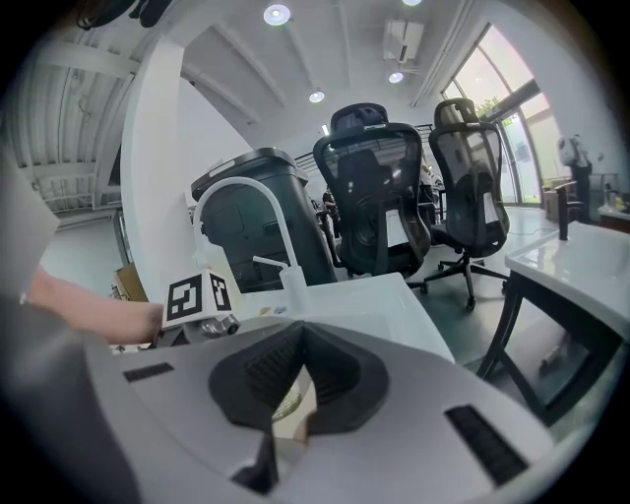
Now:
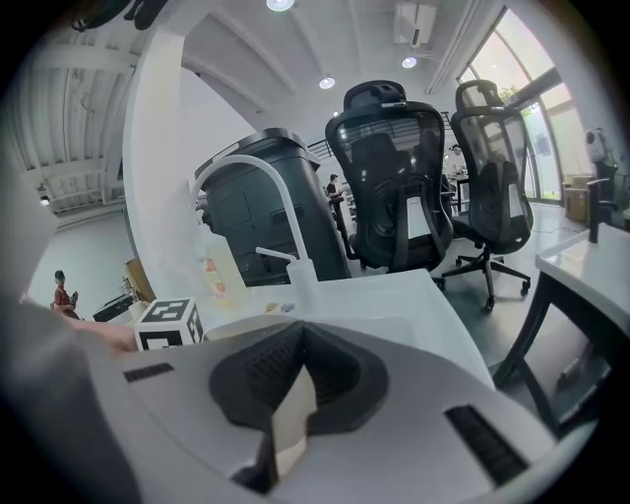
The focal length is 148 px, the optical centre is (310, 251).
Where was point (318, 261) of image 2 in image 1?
[307, 268]
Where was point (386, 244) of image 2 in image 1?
[368, 252]
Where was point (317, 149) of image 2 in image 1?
[305, 161]
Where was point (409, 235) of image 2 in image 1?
[389, 244]
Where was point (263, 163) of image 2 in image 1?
[258, 184]
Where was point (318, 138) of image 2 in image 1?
[306, 150]
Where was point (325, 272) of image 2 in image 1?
[313, 278]
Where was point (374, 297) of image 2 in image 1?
[355, 297]
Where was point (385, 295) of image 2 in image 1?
[364, 295]
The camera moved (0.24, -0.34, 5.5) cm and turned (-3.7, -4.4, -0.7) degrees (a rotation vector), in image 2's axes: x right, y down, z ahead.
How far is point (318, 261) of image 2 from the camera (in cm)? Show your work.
In image 1: (307, 268)
Lens distortion: small
Without the rotation = (307, 268) rotated by (3.7, 4.4, 0.7) degrees = (318, 258)
Shift in y = 258 - 261 = -3 px, too small to triangulate
Estimated depth ~ 58.2 cm
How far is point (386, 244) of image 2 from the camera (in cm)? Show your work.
In image 1: (368, 252)
Lens distortion: small
Without the rotation = (368, 252) rotated by (3.7, 4.4, 0.7) degrees = (382, 243)
Shift in x = 382 - 386 = -4 px, too small to triangulate
Estimated depth ~ 60.5 cm
